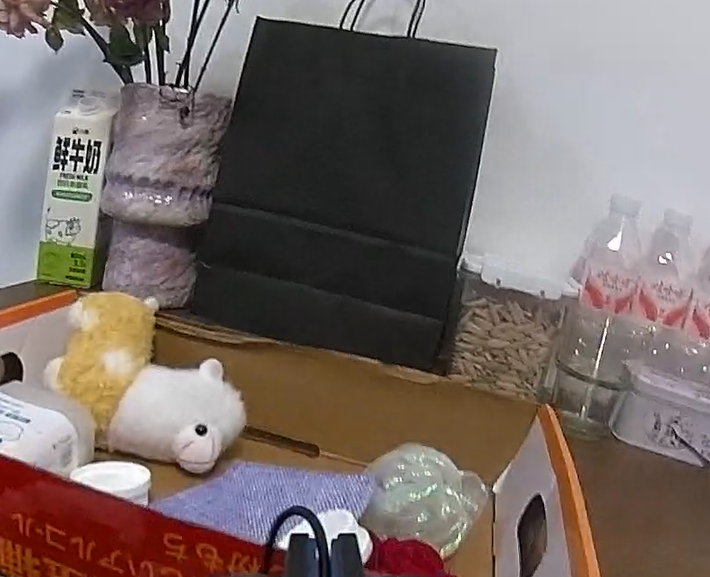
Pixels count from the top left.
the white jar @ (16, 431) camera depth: 28.2 cm
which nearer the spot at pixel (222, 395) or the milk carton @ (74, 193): the spot at pixel (222, 395)
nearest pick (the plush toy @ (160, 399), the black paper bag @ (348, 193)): the plush toy
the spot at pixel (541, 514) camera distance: 30.2 cm
